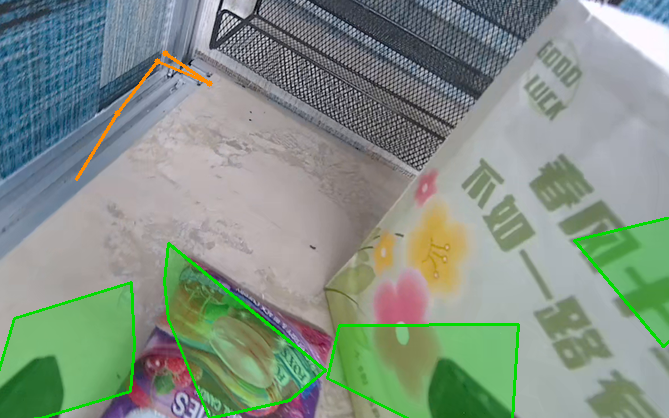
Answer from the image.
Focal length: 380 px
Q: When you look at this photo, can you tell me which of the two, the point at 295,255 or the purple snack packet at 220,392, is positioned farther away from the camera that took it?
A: point at 295,255
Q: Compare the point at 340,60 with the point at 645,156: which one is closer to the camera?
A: point at 645,156
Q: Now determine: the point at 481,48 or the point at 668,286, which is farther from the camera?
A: point at 481,48
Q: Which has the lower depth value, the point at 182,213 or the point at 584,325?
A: point at 584,325
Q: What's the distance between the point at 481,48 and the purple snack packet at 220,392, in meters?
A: 0.421
